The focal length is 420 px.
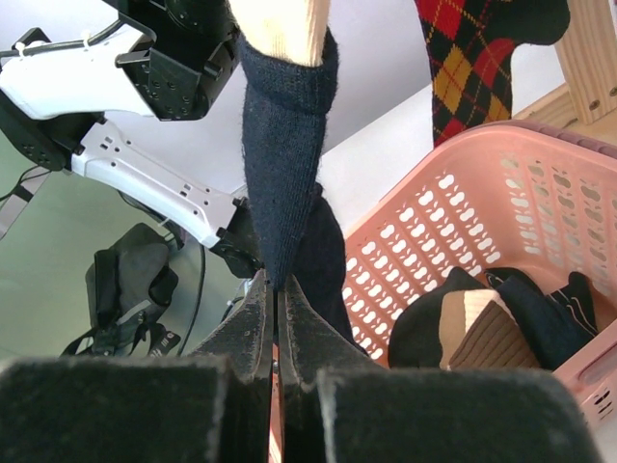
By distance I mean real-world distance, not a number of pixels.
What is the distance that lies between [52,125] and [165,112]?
201 millimetres

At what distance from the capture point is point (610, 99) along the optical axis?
472mm

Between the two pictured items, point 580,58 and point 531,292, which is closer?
point 531,292

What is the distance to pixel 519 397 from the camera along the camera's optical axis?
3.3 cm

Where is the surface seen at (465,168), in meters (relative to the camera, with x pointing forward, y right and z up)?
(0.362, 0.132, 0.054)

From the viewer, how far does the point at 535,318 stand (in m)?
0.308

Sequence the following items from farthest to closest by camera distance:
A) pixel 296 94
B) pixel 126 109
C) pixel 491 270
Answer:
pixel 491 270 → pixel 126 109 → pixel 296 94

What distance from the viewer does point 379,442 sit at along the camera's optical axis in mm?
30

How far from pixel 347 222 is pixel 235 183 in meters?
0.334

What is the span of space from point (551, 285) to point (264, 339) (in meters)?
0.397

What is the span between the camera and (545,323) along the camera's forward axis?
305 mm

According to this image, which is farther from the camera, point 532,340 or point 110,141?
point 110,141

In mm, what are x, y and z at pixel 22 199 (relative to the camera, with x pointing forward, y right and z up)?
(692, -502, 57)

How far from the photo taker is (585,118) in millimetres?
483

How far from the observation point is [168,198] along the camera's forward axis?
0.488 m

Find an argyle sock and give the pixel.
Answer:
[462,68]

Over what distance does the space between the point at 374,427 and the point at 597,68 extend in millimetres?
543

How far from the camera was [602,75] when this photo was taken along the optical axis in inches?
17.89
